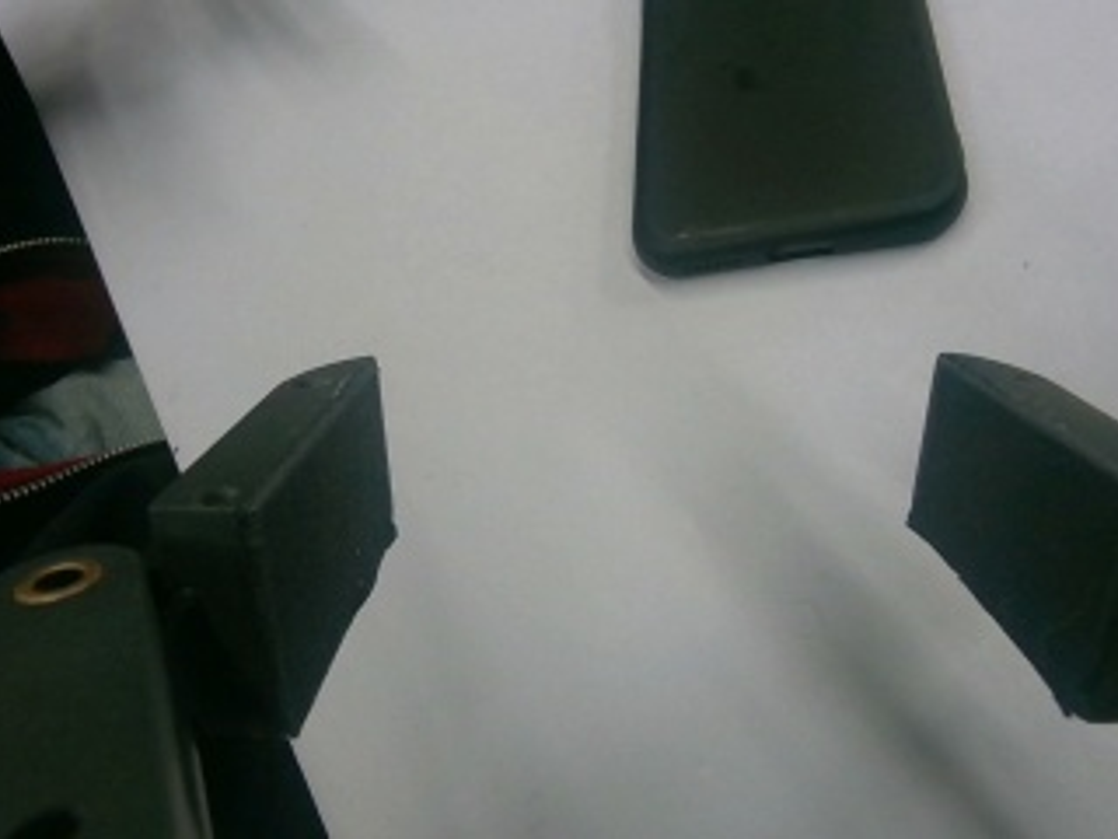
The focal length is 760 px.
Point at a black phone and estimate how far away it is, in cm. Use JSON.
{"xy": [794, 131], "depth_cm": 18.6}
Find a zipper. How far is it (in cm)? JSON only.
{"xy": [5, 498], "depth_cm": 22.6}
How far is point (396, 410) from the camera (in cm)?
20.0
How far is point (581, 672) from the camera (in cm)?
15.2
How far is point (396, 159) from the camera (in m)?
0.248
